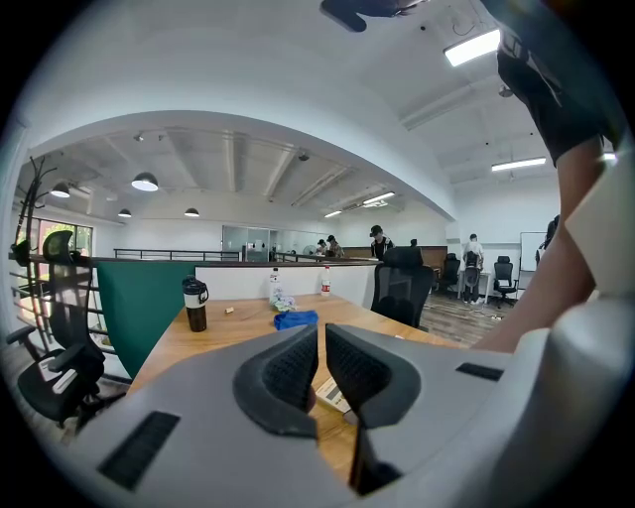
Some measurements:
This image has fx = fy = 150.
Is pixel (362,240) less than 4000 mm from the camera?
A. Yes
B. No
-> B.
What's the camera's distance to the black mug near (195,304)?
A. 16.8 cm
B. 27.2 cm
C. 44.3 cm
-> C.
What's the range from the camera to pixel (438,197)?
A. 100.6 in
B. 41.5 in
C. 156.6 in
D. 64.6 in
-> A.
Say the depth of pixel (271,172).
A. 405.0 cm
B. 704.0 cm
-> A.
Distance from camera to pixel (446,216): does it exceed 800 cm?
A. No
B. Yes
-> A.
